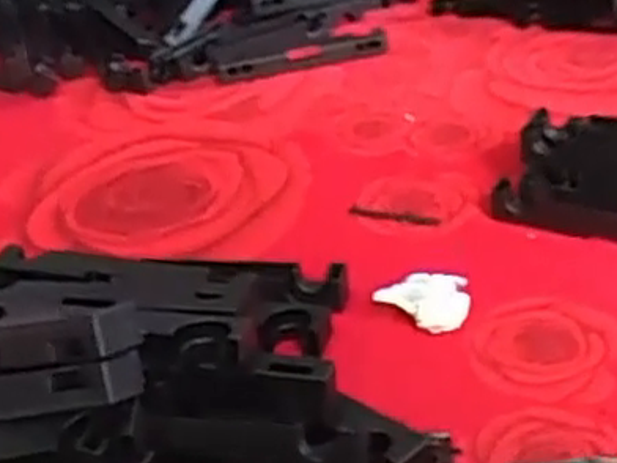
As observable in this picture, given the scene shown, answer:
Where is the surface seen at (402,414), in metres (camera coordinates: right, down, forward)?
(0.058, 0.113, 0.642)

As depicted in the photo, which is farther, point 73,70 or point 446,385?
point 73,70

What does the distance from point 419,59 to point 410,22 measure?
0.147 meters

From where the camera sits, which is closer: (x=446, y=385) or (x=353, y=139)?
(x=446, y=385)

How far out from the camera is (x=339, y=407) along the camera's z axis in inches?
24.48

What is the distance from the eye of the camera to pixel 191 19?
1.287 m

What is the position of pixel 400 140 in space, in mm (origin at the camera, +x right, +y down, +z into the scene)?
(92, -90, 1038)

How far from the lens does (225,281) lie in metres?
0.690

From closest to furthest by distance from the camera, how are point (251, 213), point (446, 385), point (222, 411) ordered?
1. point (222, 411)
2. point (446, 385)
3. point (251, 213)

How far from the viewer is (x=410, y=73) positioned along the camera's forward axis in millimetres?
1158

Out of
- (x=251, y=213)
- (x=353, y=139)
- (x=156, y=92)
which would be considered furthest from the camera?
(x=156, y=92)

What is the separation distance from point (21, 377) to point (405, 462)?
217mm

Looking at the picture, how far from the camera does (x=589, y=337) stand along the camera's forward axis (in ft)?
2.304

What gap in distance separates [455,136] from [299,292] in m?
0.322

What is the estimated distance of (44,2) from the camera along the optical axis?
1.351 meters

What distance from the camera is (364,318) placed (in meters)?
0.743

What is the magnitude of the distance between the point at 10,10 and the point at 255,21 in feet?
1.172

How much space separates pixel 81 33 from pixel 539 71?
0.572 meters

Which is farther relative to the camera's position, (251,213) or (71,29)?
(71,29)

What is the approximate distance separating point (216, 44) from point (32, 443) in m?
0.768

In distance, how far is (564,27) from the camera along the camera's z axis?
119.0cm

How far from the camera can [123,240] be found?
916 mm

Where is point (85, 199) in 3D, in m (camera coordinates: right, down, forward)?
(-0.210, -0.030, 0.990)
